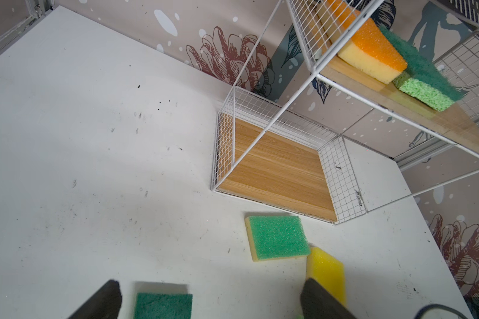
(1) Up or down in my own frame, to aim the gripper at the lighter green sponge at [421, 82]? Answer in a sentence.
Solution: In gripper coordinates, the vertical direction toward the lighter green sponge at [421, 82] is up.
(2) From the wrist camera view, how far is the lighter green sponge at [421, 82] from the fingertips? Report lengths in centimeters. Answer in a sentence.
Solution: The Euclidean distance from the gripper fingertips to the lighter green sponge at [421, 82] is 29.7 cm.
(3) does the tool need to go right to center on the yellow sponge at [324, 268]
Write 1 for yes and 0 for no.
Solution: 1
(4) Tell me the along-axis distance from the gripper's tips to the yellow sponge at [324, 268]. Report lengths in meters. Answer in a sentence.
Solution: Looking down the gripper's axis, the fingertips are behind the yellow sponge at [324, 268] by 0.188 m.
